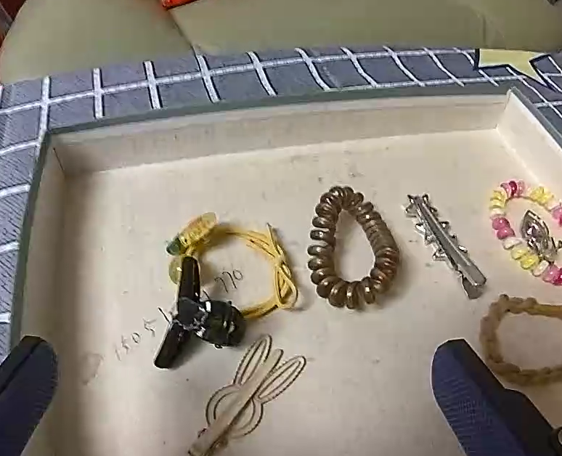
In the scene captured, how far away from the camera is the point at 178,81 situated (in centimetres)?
29.8

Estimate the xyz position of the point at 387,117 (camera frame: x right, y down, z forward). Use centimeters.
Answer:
(6.3, -6.4, 25.3)

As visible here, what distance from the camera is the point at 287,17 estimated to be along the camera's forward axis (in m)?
0.588

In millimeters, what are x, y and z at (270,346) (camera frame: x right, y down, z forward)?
(-4, 46, 171)

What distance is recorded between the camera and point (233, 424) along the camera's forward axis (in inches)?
5.92

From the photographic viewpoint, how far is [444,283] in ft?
0.646

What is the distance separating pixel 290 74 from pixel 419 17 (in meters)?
0.423

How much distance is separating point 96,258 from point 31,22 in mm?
483

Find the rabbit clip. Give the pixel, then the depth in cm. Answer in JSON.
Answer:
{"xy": [247, 399], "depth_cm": 15.6}

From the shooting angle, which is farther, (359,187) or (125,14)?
(125,14)

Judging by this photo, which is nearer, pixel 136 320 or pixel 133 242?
pixel 136 320

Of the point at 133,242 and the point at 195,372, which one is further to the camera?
the point at 133,242

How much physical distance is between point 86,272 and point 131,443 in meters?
0.080

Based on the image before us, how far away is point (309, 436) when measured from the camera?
0.150 m

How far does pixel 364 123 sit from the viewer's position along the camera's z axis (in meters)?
0.252

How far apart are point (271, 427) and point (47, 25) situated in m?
0.555

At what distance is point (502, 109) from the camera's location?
0.270 m

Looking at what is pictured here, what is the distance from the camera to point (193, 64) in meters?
0.311
